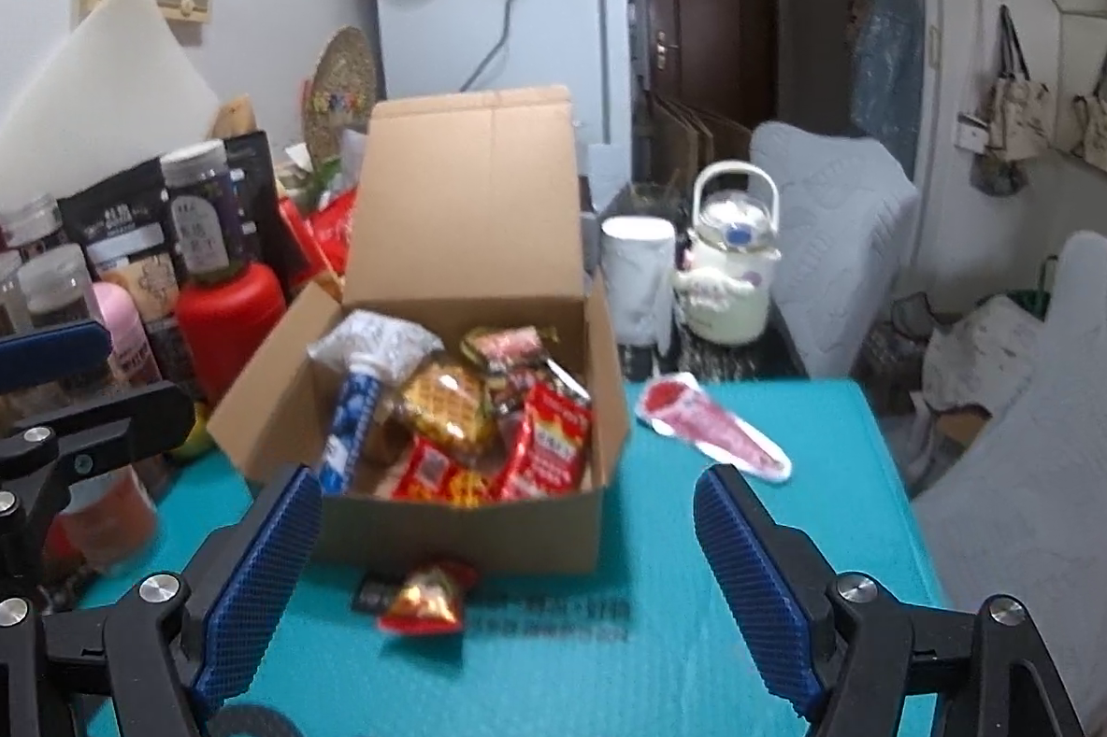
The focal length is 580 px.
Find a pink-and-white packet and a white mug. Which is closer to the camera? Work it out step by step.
Pink-and-white packet: at (713, 426), depth ≈ 46.4 cm
White mug: at (637, 276), depth ≈ 59.1 cm
Comparison: 46.4 < 59.1
Closer: pink-and-white packet
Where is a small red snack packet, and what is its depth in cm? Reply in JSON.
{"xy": [426, 599], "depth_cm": 31.2}
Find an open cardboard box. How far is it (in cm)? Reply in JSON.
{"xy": [464, 528], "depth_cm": 33.0}
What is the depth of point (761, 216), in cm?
55.3
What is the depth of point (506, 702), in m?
0.276
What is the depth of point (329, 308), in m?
0.519
